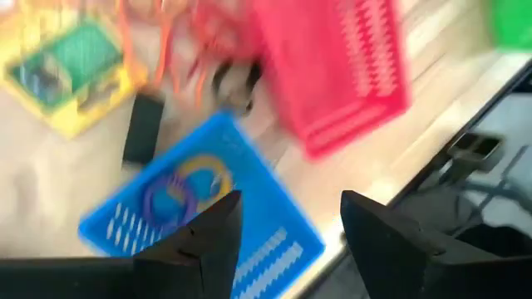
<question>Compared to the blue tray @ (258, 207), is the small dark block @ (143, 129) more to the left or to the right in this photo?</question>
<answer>left</answer>
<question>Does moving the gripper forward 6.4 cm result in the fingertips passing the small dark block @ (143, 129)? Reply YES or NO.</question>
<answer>NO</answer>
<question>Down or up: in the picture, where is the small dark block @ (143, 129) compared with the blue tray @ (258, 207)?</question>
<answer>up</answer>
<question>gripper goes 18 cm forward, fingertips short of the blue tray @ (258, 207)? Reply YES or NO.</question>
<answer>NO</answer>
